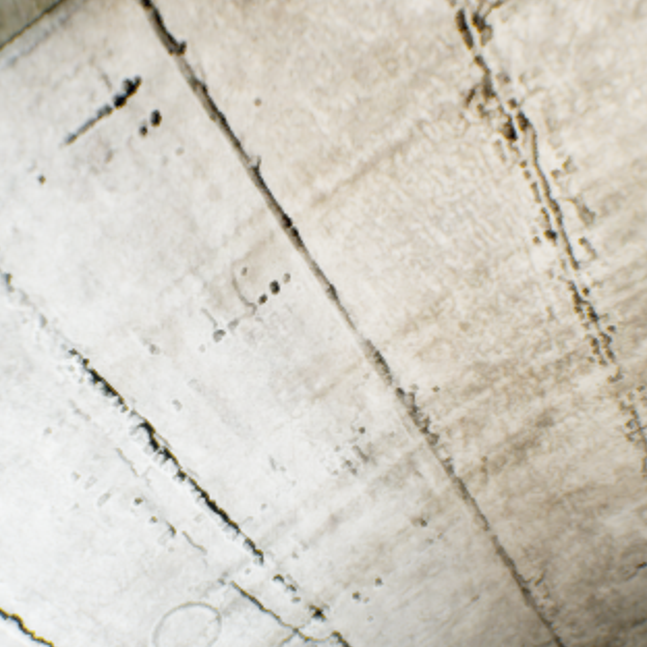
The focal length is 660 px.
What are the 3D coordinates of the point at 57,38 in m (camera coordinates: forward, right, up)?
(0.75, -0.30, 0.32)

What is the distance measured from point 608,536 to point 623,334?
470mm

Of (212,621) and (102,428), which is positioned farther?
(212,621)

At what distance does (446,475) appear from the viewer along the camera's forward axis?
46.3 inches

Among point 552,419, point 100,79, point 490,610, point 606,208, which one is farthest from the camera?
point 490,610

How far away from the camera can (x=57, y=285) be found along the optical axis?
82 cm

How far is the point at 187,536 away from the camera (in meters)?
0.99

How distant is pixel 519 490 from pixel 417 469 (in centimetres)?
22

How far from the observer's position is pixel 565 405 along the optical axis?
1185mm

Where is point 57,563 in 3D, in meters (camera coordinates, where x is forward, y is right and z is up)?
(0.91, -0.39, -0.35)

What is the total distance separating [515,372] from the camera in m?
1.13

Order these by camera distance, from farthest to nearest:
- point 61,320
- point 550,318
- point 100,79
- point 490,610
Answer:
point 490,610, point 550,318, point 61,320, point 100,79

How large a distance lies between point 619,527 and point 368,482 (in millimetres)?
574

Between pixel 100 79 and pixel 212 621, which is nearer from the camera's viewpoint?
pixel 100 79

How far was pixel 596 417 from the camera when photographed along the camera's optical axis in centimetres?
121

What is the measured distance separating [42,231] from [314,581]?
73 centimetres

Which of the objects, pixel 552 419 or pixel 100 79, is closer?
pixel 100 79

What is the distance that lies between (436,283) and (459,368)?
0.52ft

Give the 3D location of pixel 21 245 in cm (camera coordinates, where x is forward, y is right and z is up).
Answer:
(79, -37, 9)

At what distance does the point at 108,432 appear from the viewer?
895 mm

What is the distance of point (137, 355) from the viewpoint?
888mm

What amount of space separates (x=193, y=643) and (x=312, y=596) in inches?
8.6

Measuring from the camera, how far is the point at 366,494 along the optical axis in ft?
3.67
